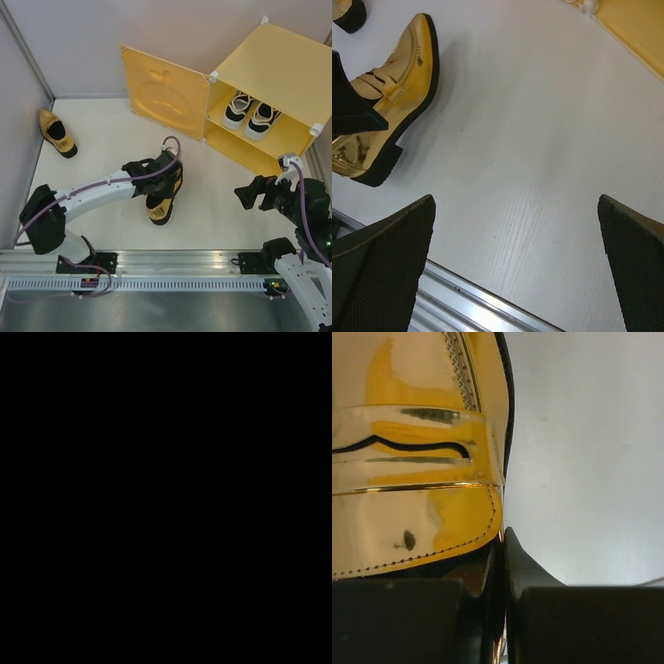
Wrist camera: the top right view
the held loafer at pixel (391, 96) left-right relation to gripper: Left
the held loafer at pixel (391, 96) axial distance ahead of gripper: 25 cm
